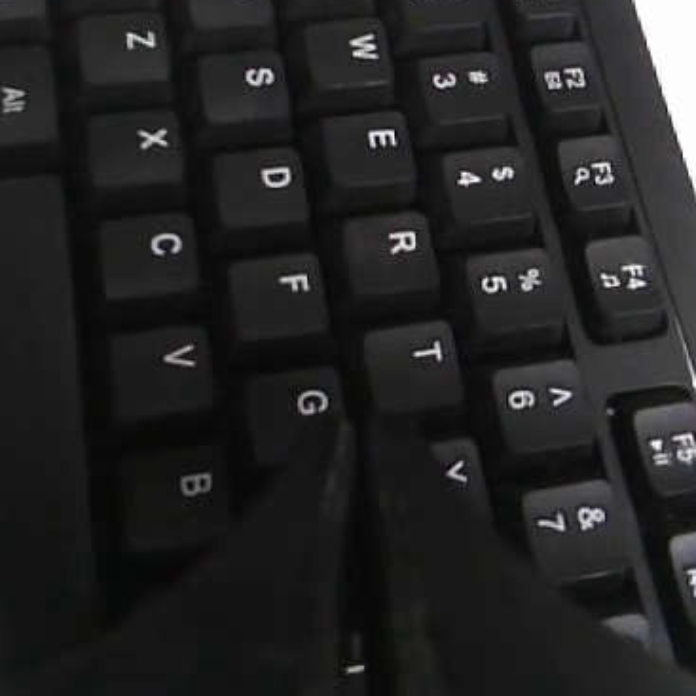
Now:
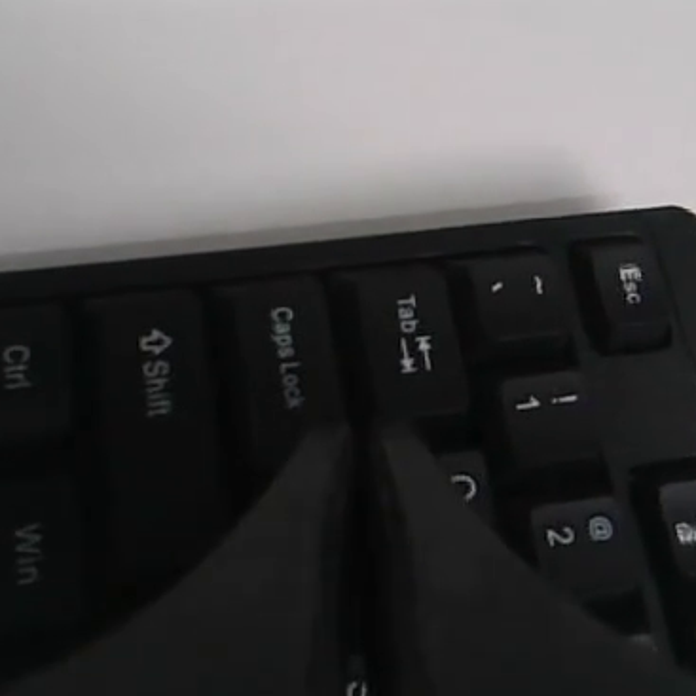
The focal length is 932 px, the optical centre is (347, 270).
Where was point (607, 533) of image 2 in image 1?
out of view
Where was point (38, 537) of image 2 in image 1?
out of view
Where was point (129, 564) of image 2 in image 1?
out of view
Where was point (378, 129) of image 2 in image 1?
out of view
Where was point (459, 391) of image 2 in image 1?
out of view
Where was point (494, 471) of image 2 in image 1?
out of view
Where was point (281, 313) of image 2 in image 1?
out of view
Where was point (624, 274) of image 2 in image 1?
out of view
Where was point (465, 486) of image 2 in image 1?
out of view
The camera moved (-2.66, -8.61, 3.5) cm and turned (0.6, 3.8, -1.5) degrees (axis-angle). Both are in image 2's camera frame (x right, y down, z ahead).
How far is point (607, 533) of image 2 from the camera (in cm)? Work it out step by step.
In image 1: out of view, so can't triangulate
Depth by eye ≈ 13.5 cm
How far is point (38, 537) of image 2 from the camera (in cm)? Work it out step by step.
In image 1: out of view, so can't triangulate
Depth by eye ≈ 12.2 cm
